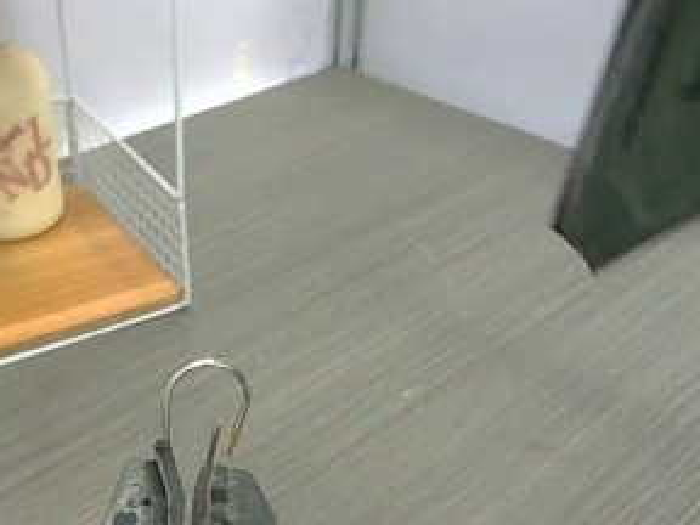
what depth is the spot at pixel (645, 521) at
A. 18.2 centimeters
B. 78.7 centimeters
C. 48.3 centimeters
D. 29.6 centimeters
C. 48.3 centimeters

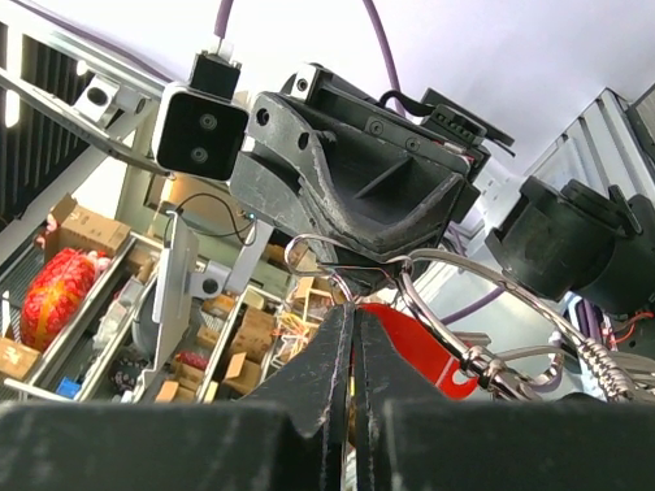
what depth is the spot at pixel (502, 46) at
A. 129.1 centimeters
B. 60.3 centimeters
B. 60.3 centimeters

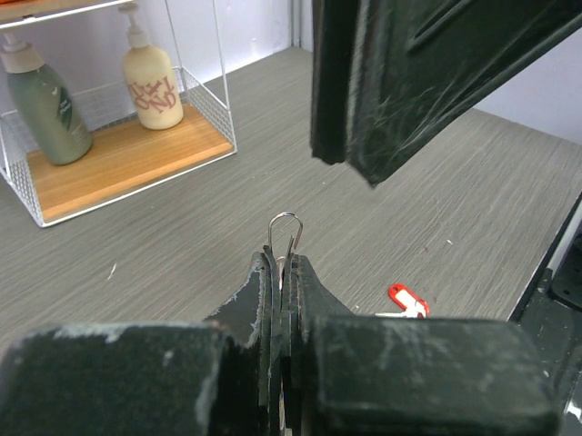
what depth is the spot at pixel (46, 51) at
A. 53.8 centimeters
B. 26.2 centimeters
A. 53.8 centimeters

